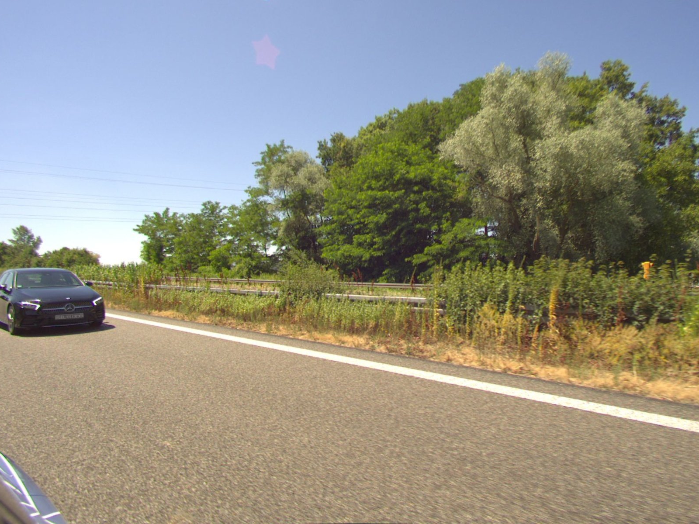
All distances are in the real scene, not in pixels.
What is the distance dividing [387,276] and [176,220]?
3982 centimetres

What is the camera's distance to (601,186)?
28086mm

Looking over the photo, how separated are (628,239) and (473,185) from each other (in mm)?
11767

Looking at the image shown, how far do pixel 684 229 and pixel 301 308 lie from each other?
3404 centimetres

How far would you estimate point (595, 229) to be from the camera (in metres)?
28.6

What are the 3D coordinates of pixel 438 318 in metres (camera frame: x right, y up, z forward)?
(1.72, -1.07, 8.39)

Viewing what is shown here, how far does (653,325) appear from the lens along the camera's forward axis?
6.00 metres

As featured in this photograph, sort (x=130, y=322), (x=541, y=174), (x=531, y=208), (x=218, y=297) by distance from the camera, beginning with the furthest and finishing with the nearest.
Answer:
1. (x=531, y=208)
2. (x=541, y=174)
3. (x=218, y=297)
4. (x=130, y=322)

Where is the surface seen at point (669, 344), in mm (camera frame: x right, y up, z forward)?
(4143, -1041, 5540)

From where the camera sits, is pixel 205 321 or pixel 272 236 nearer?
pixel 205 321

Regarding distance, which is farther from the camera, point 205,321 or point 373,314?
point 205,321

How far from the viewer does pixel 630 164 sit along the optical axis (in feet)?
89.6

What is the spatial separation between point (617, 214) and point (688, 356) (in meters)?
26.7

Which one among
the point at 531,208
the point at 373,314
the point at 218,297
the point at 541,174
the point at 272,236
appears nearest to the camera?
the point at 373,314

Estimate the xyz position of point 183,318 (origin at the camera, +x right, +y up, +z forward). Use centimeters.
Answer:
(-461, -153, 1227)

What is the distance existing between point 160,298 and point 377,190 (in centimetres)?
2690

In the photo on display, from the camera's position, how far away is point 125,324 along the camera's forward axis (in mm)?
11464

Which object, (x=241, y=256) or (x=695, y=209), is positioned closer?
(x=695, y=209)

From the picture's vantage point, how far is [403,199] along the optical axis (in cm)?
3674

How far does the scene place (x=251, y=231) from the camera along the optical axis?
2128 inches

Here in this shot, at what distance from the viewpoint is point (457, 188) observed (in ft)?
117

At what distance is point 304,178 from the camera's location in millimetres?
49717

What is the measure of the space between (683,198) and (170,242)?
62.5 meters
